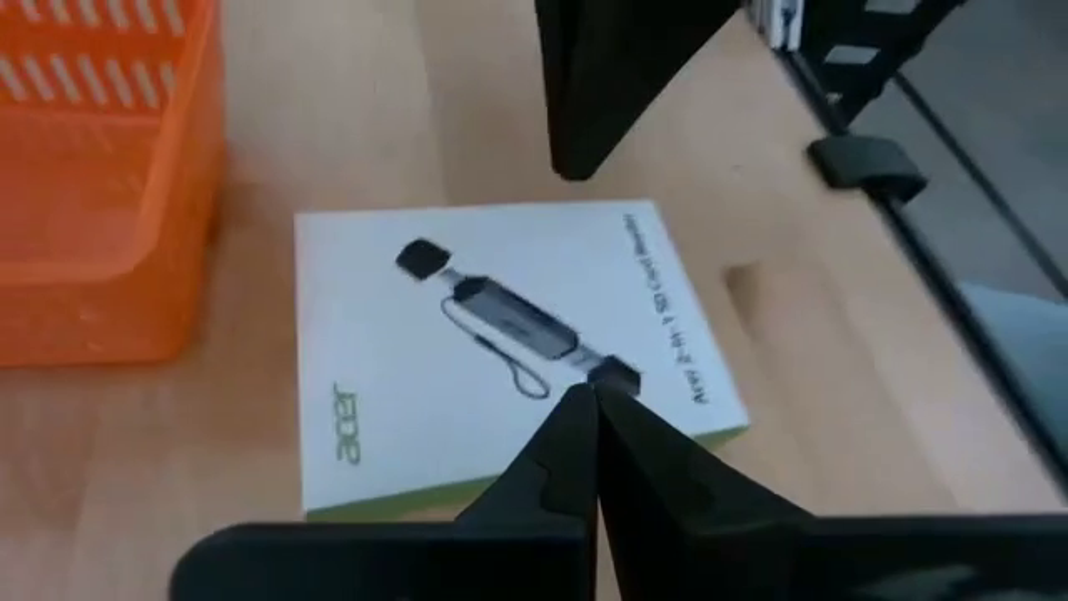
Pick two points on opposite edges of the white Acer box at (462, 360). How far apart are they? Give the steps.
Actual size ~ 11.5 cm
Edges: (298, 368), (719, 349)
Size in the image = sqrt((719 - 298)**2 + (368 - 349)**2) = 421 px
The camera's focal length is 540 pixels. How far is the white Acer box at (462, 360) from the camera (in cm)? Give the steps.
Distance = focal length * actual size / size in the image = 540 * 11.5 / 421 = 14.8 cm
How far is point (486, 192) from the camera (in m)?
0.194
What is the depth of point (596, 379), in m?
0.147
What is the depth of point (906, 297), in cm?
20.8
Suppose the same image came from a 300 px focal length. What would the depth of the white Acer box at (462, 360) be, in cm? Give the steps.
Distance = focal length * actual size / size in the image = 300 * 11.5 / 421 = 8.2 cm
